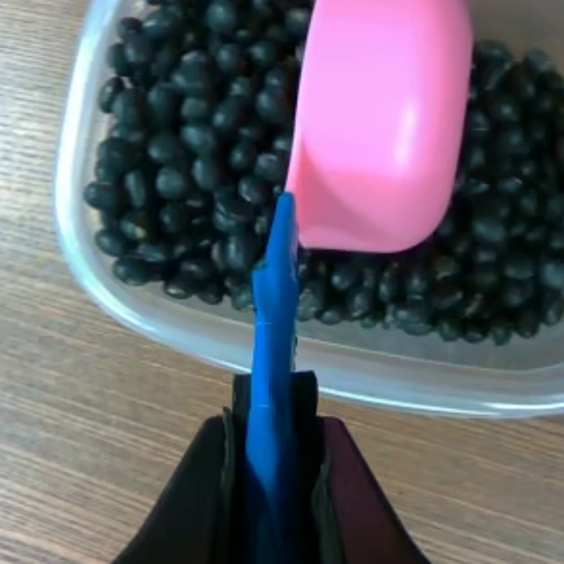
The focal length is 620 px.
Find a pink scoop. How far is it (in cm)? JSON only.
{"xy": [388, 43], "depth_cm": 13.4}
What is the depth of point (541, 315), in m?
0.18
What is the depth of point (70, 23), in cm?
24.4
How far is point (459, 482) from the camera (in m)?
0.21
